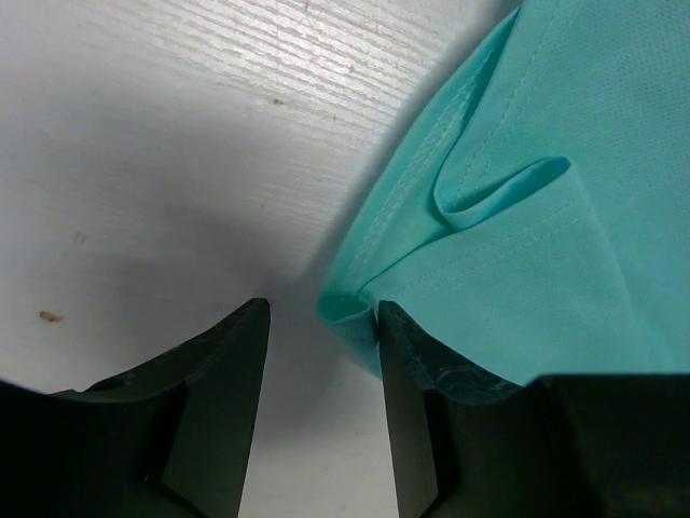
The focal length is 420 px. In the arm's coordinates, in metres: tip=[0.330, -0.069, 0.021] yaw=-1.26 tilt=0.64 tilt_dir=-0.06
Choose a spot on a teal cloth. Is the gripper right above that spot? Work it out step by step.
Teal cloth: at (523, 223)
Going straight down, the gripper lands at: (317, 303)
Gap right in the image ≈ 0.076 m
Gap up in the image ≈ 0.028 m
Image right, in the arm's axes = (cos(yaw), sin(yaw)) = (cos(-1.26), sin(-1.26)) = (0.306, -0.952)
Image up, in the arm's axes = (-sin(yaw), cos(yaw)) = (0.952, 0.306)
Move = gap right × image right + gap up × image up = 0.076 × (0.306, -0.952) + 0.028 × (0.952, 0.306) = (0.050, -0.064) m
Target = tip + move = (0.330, -0.069) + (0.050, -0.064) = (0.380, -0.133) m
Length of the move = √(0.050² + (-0.064)²) = 0.081 m
Lined up (within 0.02 m)? 0.081 ≥ 0.02, so no
